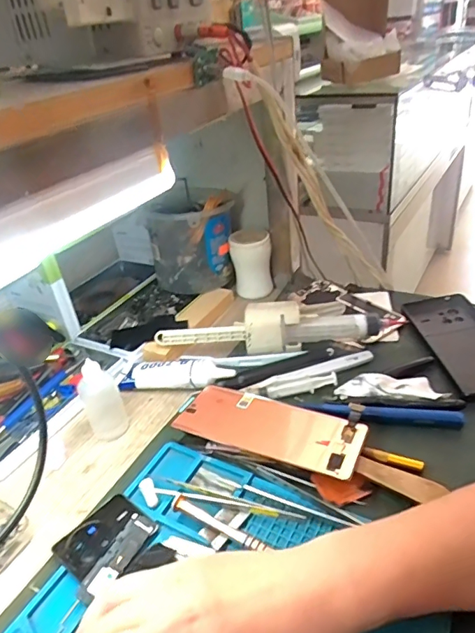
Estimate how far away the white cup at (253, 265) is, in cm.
64.1
